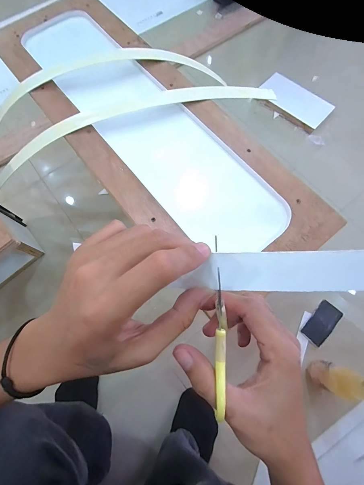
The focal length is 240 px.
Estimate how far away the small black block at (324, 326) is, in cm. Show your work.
Opposite edges: (334, 306), (309, 340)
Real size ≈ 10.0 cm
Size in the image = sqrt((334 - 309)^2 + (340 - 306)^2) = 42 px
Depth = focal length * real size / size in the image = 240 * 10.0 / 42 = 57.1 cm
